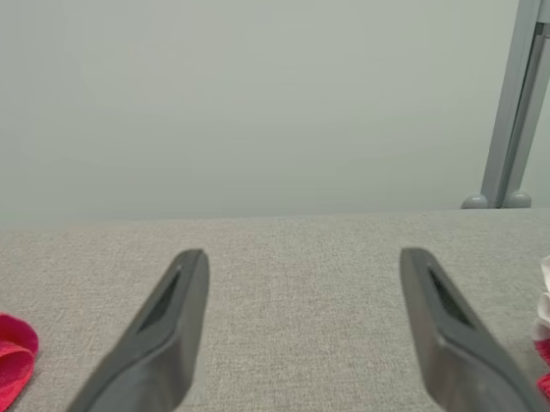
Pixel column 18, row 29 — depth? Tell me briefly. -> About 0.633 m.
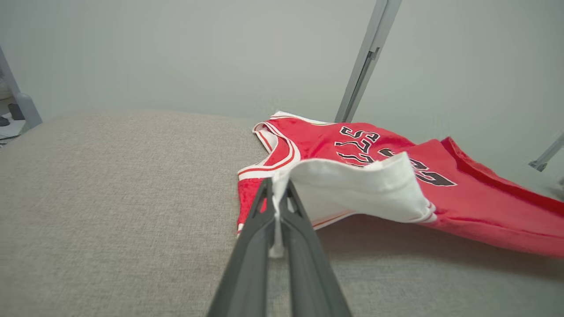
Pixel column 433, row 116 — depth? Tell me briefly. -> About 0.783 m.
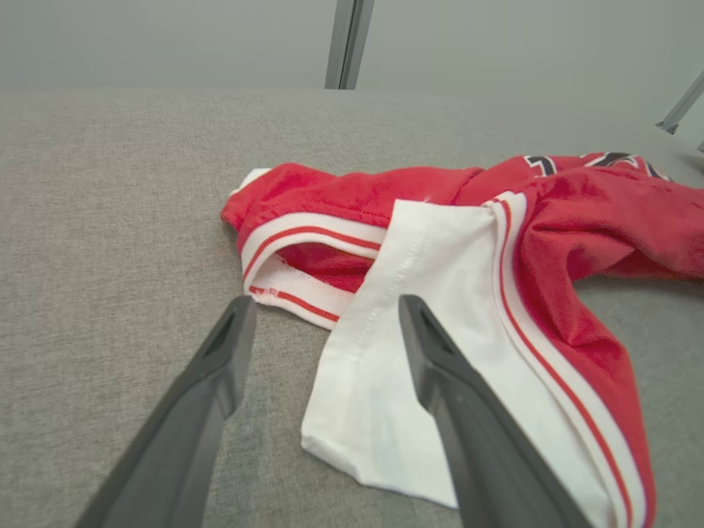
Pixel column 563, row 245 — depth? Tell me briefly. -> About 0.162 m.
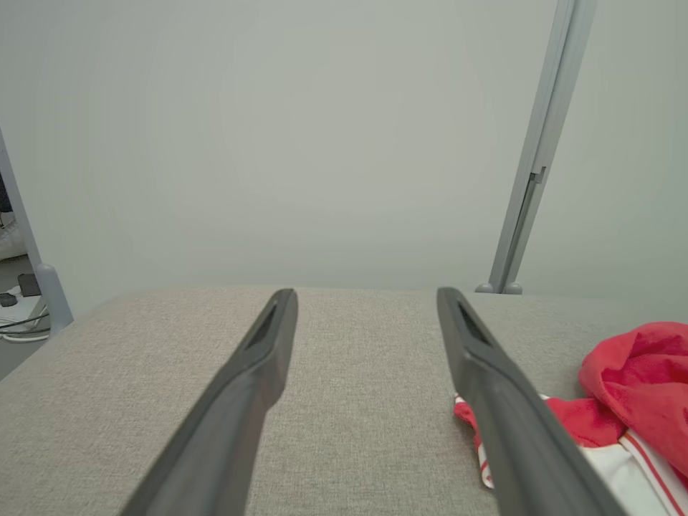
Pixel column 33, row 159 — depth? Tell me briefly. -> About 0.697 m.
